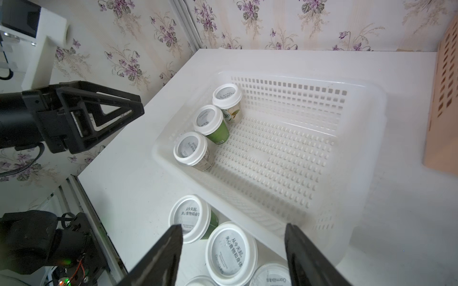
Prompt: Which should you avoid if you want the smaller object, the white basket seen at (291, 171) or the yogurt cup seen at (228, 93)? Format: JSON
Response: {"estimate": "the white basket"}

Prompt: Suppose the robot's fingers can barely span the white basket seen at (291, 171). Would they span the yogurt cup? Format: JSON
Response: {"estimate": "yes"}

